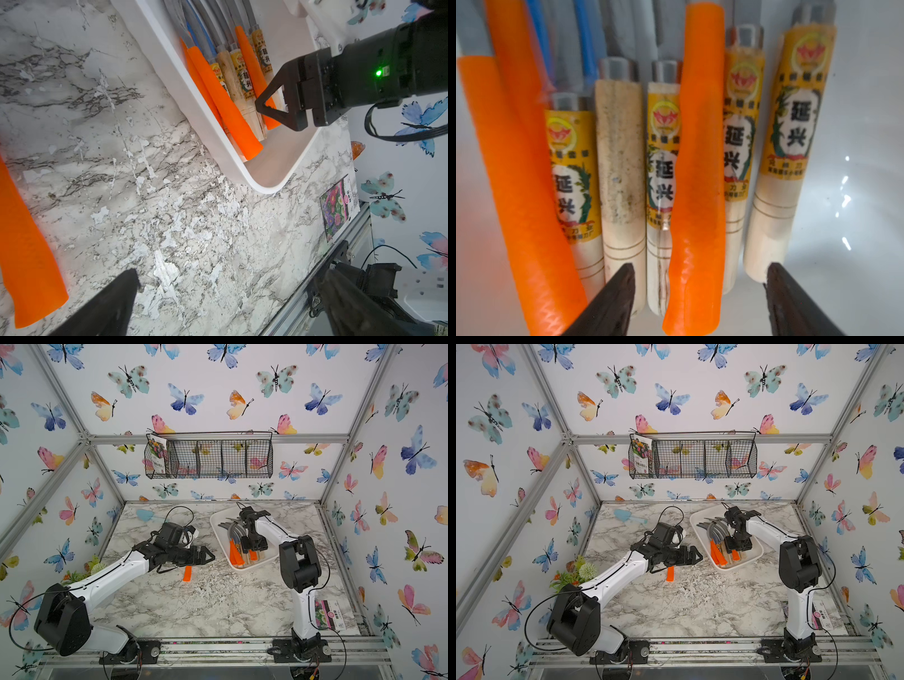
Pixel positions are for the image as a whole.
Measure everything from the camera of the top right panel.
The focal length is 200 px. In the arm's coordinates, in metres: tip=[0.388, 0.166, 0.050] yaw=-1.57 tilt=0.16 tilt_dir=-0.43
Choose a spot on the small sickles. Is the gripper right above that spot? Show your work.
Small sickles: at (621, 168)
Going straight down, the gripper lands at: (696, 270)
Offset right in the picture ≈ -0.035 m
Offset up in the picture ≈ 0.044 m
Picture right, in the arm's axes = (cos(yaw), sin(yaw)) = (cos(-1.57), sin(-1.57)) = (0.001, -1.000)
Picture up, in the arm's axes = (-sin(yaw), cos(yaw)) = (1.000, 0.001)
Move = offset right · picture right + offset up · picture up = -0.035 · (0.001, -1.000) + 0.044 · (1.000, 0.001) = (0.044, 0.035) m
Goal = tip + move = (0.388, 0.166) + (0.044, 0.035) = (0.432, 0.201) m
Length of the move = √(0.044² + 0.035²) = 0.056 m
Lined up (within 0.02 m)? 0.056 ≥ 0.02, so no
